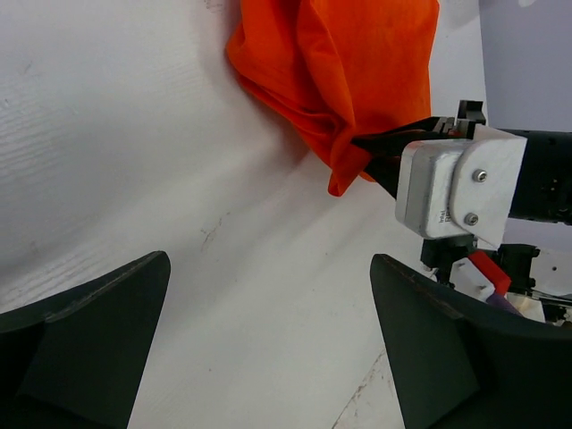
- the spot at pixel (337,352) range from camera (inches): 16
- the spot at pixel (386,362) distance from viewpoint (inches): 19
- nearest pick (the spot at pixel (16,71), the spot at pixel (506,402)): spot at pixel (506,402)
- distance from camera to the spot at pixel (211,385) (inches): 11
